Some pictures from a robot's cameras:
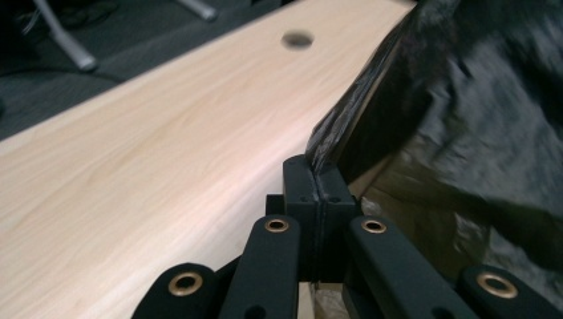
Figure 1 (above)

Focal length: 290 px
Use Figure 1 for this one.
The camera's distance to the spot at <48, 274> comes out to two hundred thirty-four millimetres.
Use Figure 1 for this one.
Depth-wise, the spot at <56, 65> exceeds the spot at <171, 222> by one thousand two hundred four millimetres.
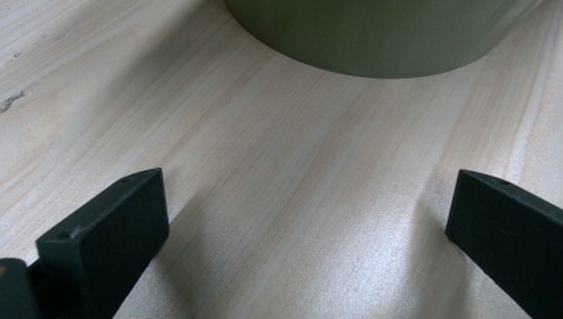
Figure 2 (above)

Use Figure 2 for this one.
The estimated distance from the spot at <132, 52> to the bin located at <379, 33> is one hundred eleven millimetres.
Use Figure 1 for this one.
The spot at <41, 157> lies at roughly three hundred two millimetres from the camera.
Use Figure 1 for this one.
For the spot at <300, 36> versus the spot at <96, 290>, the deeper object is the spot at <300, 36>.
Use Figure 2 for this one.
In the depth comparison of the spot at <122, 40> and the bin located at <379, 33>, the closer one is the bin located at <379, 33>.
